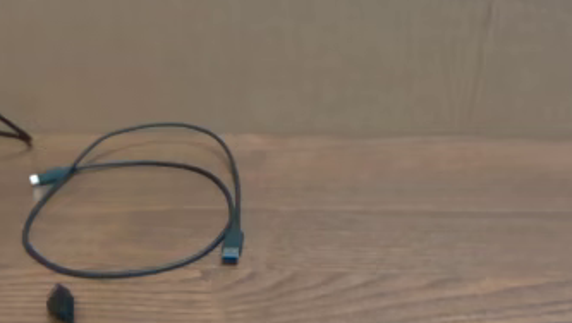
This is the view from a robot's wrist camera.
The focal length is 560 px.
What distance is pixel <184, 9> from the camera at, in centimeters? 58.0 cm or so.
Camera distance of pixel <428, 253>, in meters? 0.419 m, roughly.
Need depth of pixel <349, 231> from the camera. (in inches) Looks like 17.7 in.
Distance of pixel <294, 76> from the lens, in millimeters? 603 mm or so.
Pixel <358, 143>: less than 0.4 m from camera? No
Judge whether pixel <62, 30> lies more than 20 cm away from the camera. Yes
